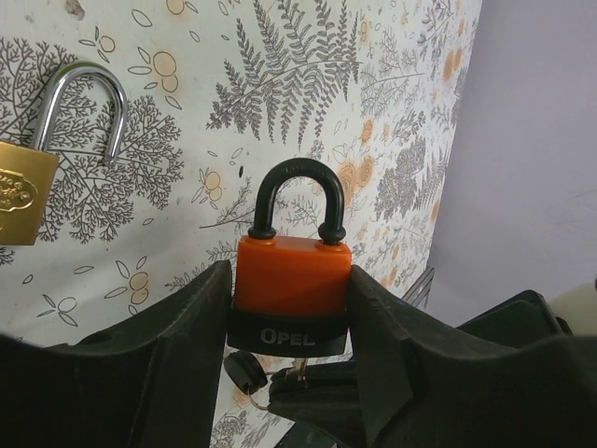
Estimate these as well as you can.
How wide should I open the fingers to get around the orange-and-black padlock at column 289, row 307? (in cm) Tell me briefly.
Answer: Maybe 4.0 centimeters.
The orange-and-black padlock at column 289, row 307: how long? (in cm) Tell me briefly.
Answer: Roughly 7.1 centimeters.
